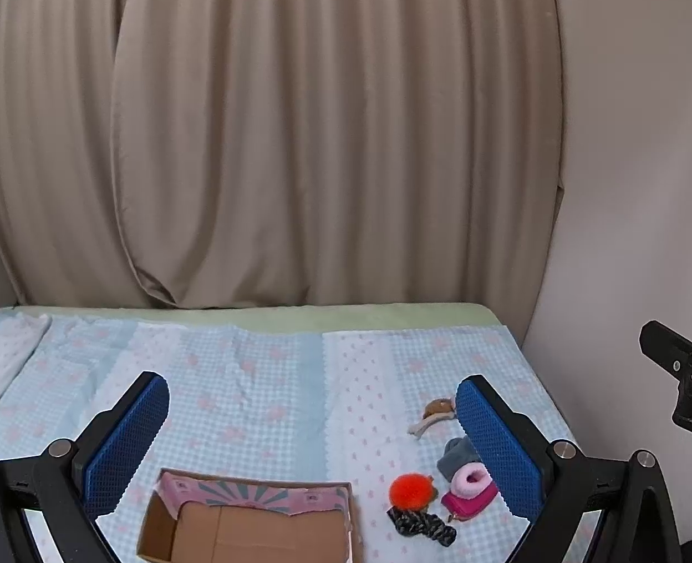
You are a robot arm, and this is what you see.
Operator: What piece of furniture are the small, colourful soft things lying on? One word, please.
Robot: Bed
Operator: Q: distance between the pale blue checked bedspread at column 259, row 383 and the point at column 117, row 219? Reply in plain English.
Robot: distance from the pale blue checked bedspread at column 259, row 383 to the point at column 117, row 219 is roughly 56.8 centimetres
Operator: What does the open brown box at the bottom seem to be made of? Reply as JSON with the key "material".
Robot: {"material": "cardboard"}
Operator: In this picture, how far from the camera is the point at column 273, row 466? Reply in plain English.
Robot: The point at column 273, row 466 lies at roughly 48.3 centimetres from the camera.
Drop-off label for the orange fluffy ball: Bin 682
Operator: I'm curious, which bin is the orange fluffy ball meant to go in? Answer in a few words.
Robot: Bin 682
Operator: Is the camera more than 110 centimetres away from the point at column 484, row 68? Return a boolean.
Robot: false
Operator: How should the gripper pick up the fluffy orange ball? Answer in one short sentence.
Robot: Close gently around its middle so the soft fluff isn't crushed.
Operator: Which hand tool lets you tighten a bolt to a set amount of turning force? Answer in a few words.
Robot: A torque wrench
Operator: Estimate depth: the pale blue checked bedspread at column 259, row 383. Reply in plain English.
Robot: The camera sees the pale blue checked bedspread at column 259, row 383 at a depth of 65.0 centimetres.
